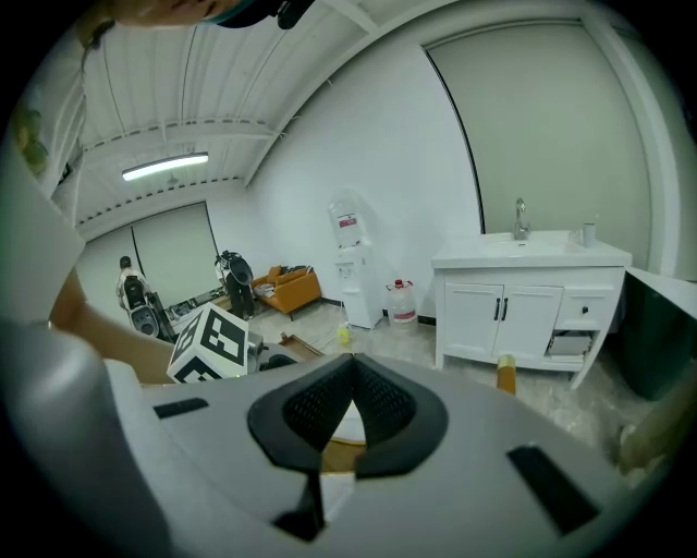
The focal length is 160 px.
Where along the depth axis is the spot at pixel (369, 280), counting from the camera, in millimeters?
Maybe 1617 mm.
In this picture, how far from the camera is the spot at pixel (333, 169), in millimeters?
I'd say 1595 mm.
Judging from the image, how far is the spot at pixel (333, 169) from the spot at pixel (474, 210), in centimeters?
Around 141.9 cm.
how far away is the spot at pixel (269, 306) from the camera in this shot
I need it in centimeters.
It's roughly 304.4 cm from the lens.
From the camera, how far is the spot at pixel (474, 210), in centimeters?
The camera is 95.7 cm from the spot at pixel (474, 210).
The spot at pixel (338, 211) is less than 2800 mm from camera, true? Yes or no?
Yes.
